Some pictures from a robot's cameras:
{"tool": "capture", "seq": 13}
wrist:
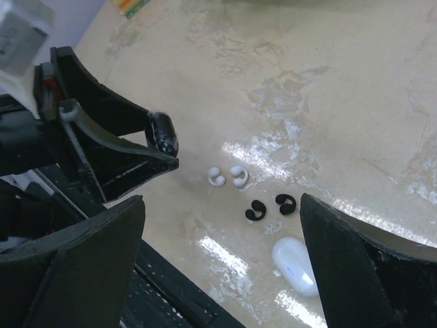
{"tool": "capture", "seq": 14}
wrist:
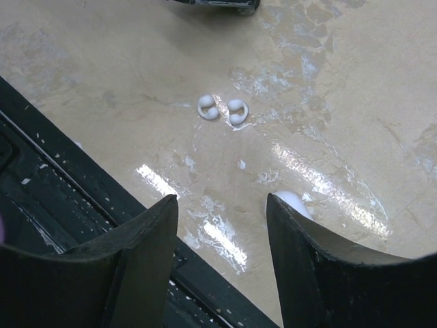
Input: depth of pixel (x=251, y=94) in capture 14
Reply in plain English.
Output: Looking through the camera, pixel (x=251, y=94) in capture 14 is about 30.4 centimeters away.
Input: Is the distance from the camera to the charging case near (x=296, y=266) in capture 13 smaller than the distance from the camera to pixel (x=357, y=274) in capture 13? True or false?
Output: false
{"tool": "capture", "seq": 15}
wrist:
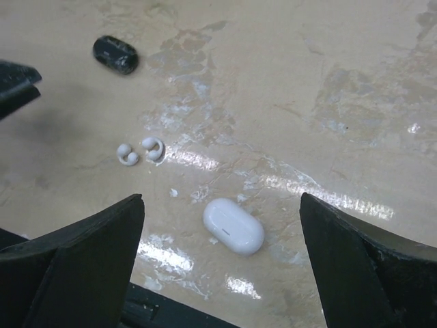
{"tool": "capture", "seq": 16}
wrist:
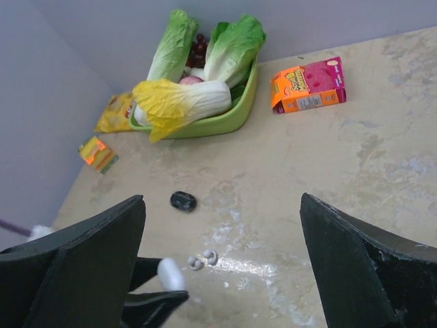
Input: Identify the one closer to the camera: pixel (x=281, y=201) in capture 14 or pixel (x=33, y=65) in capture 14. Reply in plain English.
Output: Of pixel (x=281, y=201) in capture 14 and pixel (x=33, y=65) in capture 14, nearest the camera position is pixel (x=281, y=201) in capture 14.
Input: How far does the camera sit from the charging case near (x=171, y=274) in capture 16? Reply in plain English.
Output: The depth of the charging case near (x=171, y=274) in capture 16 is 37.0 centimeters.
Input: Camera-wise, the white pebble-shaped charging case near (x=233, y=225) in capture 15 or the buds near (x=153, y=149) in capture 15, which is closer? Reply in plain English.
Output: Checking the white pebble-shaped charging case near (x=233, y=225) in capture 15 against the buds near (x=153, y=149) in capture 15, the one with less depth is the white pebble-shaped charging case.
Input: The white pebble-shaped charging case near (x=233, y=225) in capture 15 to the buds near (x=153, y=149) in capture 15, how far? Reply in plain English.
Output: The estimated distance from the buds near (x=153, y=149) in capture 15 to the white pebble-shaped charging case near (x=233, y=225) in capture 15 is 13.8 centimeters.
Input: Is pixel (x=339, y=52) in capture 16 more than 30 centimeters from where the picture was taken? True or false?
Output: true
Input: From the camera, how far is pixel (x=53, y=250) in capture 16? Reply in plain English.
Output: The camera depth at pixel (x=53, y=250) in capture 16 is 7.2 centimeters.
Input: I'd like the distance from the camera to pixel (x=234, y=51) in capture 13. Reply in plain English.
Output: The camera sees pixel (x=234, y=51) in capture 13 at a depth of 43.2 centimeters.
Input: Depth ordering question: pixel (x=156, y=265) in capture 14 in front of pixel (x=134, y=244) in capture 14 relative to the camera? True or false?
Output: false
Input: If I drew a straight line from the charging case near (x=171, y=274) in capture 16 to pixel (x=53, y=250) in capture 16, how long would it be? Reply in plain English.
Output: The charging case near (x=171, y=274) in capture 16 and pixel (x=53, y=250) in capture 16 are 32.4 centimeters apart.
